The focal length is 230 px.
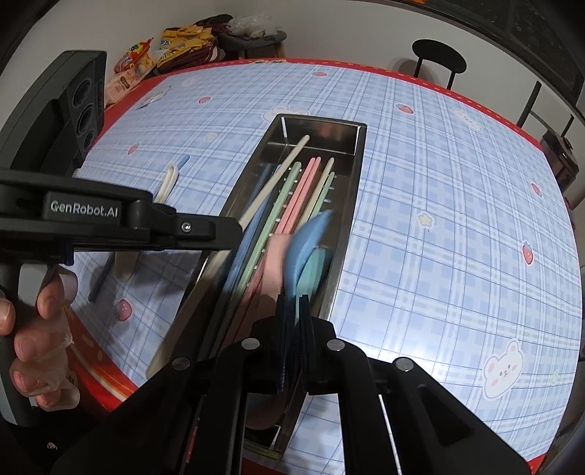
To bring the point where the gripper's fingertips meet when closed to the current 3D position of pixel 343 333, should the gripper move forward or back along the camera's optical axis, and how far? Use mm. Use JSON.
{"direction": "forward", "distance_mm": 26}

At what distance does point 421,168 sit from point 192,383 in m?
0.272

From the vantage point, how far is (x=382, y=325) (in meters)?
0.154

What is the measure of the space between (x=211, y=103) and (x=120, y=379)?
429 mm

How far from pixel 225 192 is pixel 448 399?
0.784ft

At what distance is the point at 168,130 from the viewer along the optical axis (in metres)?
0.307

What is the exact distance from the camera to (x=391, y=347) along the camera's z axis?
145 mm

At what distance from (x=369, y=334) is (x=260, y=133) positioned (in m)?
0.257

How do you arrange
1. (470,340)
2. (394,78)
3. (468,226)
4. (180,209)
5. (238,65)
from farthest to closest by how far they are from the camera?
(238,65)
(394,78)
(180,209)
(468,226)
(470,340)

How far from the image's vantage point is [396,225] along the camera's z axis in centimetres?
18.9

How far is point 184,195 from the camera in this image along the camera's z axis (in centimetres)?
23.2

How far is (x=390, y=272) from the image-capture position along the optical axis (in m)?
0.171

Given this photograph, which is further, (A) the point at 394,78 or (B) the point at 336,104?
(A) the point at 394,78

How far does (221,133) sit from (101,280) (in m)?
0.251

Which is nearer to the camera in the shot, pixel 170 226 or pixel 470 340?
pixel 170 226

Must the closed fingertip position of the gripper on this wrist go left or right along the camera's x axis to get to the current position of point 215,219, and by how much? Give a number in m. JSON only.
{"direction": "left", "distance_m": 0.044}

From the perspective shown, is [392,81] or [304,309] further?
[392,81]

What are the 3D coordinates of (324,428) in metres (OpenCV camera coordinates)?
(0.024, 0.137, 0.123)

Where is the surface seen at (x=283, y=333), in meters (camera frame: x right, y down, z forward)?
(-0.003, 0.035, 0.081)

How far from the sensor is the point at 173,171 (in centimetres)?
24.8

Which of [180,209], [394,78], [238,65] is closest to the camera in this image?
[180,209]

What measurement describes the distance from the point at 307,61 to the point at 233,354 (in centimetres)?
54.5

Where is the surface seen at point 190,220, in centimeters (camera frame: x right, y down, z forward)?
(-5.0, -1.1, 10.4)

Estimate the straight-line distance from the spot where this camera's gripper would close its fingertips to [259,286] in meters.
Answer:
0.047

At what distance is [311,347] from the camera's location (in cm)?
7.6

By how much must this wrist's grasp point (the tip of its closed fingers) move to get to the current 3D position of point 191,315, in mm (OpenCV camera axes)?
(-68, 12, 5)

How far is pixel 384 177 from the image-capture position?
0.214 m
